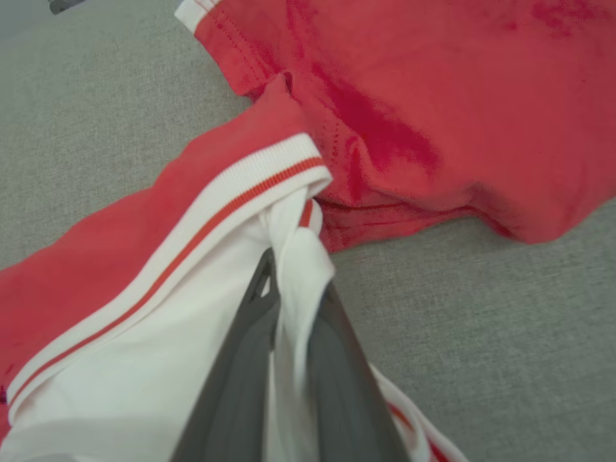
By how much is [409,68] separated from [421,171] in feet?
0.13

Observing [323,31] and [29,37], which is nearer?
[323,31]

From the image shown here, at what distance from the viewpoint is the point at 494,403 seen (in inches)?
5.07

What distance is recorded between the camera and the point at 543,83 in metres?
0.12

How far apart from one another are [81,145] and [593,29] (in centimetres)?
25.2

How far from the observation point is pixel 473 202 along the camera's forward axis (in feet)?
0.38

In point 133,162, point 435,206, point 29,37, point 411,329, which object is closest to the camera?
point 435,206

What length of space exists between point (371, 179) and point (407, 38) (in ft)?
0.18

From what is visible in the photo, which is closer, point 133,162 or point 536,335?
point 536,335

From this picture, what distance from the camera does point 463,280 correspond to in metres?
0.14

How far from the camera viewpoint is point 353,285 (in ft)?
0.46

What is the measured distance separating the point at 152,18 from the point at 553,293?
10.65 inches

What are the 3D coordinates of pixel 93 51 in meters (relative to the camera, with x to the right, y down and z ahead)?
(-0.145, -0.122, 0.195)

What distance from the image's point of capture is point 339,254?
144mm

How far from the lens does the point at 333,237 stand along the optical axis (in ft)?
0.44

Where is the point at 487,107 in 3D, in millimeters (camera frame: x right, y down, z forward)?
(64, -44, 118)

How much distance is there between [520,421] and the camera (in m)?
0.13

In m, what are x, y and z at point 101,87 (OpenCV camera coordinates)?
(-0.131, -0.091, 0.185)

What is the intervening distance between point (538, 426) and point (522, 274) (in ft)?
0.19

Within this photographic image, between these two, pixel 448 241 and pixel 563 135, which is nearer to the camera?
pixel 563 135

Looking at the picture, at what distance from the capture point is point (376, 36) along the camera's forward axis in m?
0.12

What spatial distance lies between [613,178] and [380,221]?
0.08 m

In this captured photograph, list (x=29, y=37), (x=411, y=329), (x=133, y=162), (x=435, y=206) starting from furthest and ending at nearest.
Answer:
(x=29, y=37)
(x=133, y=162)
(x=411, y=329)
(x=435, y=206)
